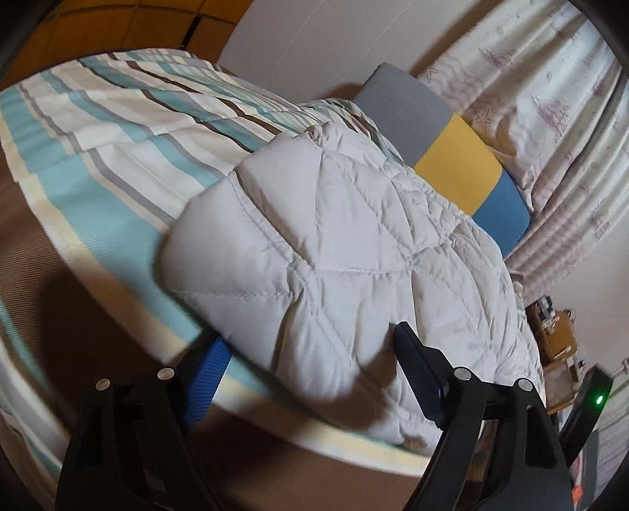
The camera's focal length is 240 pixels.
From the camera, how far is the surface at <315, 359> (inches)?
4.0
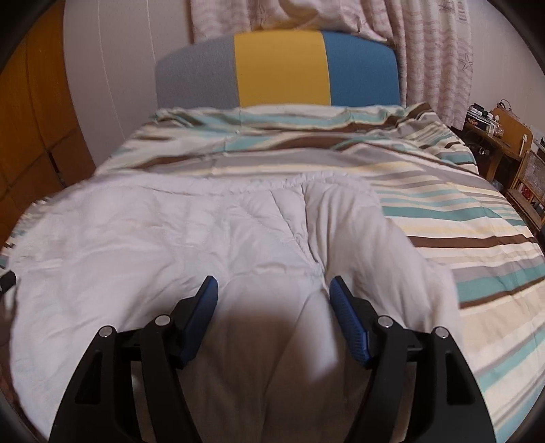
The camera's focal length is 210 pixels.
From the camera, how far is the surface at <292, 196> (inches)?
6.7
